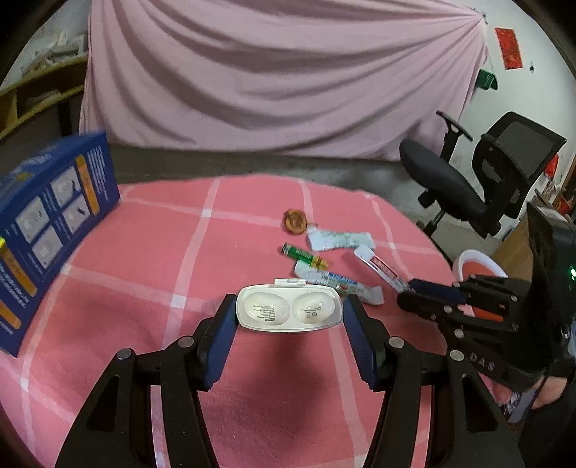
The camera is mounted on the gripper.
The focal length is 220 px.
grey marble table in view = False.
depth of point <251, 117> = 78 centimetres.
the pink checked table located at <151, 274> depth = 14 centimetres.
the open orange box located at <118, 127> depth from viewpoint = Not visible.
